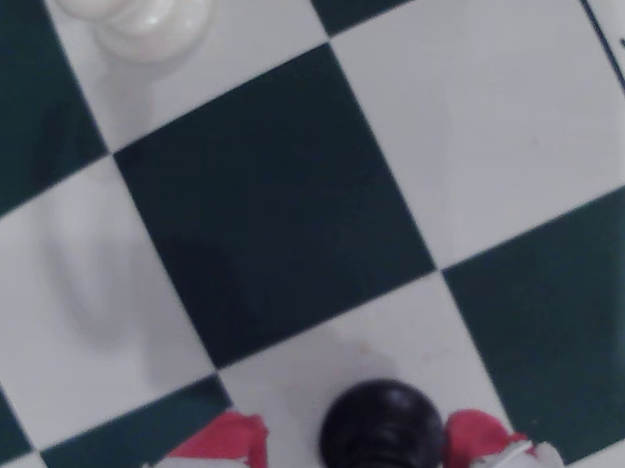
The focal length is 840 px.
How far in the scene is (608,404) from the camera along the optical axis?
0.120 meters

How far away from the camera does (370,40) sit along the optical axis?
4.67 inches

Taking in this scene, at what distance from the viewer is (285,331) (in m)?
0.125

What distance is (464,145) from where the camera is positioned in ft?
0.389

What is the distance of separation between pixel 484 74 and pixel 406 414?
5.1cm

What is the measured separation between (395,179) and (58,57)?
5.6 centimetres

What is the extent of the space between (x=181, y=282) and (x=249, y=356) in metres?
0.015

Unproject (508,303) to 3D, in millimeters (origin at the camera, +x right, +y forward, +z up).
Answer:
(29, 120, -10)

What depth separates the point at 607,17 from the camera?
11.4cm

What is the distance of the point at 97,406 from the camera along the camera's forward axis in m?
0.130

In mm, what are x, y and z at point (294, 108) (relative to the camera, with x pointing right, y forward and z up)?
(-3, 121, 18)

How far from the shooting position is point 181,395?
12.8 cm

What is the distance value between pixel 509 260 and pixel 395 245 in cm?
1.7

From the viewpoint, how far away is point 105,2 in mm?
94

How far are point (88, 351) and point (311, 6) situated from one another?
64 millimetres

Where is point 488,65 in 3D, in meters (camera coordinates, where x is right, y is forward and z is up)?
(0.025, 0.117, 0.025)

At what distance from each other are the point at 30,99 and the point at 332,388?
66 mm

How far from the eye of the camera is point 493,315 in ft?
0.396
